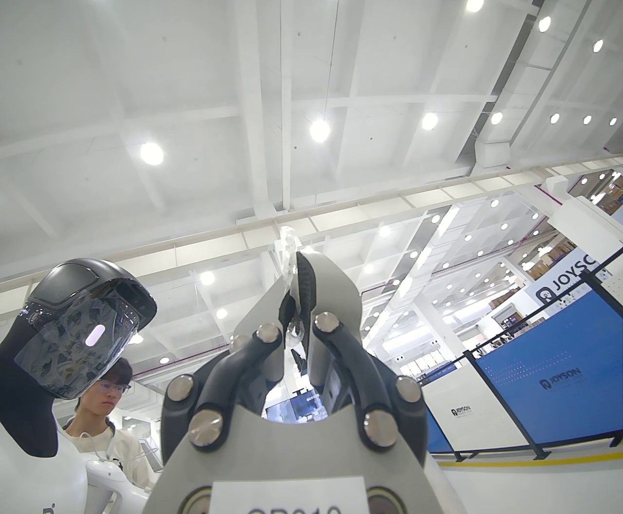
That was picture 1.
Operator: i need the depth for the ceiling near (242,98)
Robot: 3.30 m
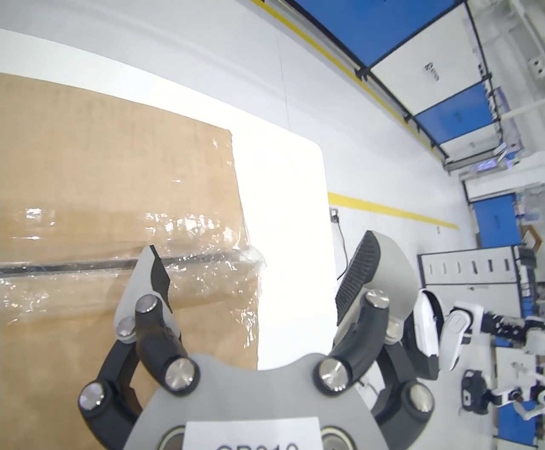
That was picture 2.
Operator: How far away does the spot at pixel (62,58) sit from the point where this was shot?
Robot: 0.25 m
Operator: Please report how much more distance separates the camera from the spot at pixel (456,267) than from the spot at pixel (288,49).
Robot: 0.59 m
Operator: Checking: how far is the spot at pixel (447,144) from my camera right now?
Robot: 3.80 m
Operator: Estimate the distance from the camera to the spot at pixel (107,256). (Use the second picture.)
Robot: 0.11 m
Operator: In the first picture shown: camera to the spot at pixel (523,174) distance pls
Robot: 5.48 m
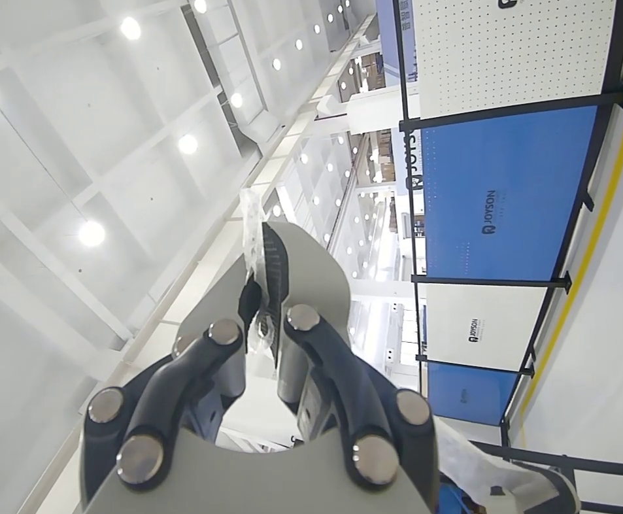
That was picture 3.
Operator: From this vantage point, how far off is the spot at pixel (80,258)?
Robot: 3.70 m
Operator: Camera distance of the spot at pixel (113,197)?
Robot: 4.00 m
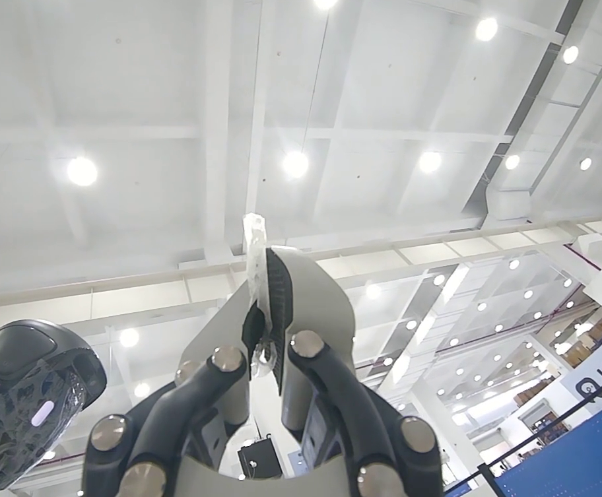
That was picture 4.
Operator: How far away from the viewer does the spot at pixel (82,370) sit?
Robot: 0.47 m
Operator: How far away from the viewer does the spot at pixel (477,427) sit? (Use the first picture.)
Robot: 2.17 m
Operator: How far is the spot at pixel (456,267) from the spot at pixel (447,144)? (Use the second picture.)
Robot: 3.07 m
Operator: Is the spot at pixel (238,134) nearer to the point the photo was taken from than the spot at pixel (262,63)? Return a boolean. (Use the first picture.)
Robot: false
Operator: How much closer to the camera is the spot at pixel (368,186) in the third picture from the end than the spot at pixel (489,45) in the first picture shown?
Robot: 1.76 m
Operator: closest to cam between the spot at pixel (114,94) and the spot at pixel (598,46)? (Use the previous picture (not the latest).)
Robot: the spot at pixel (598,46)
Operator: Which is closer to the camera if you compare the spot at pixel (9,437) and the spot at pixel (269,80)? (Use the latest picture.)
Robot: the spot at pixel (9,437)
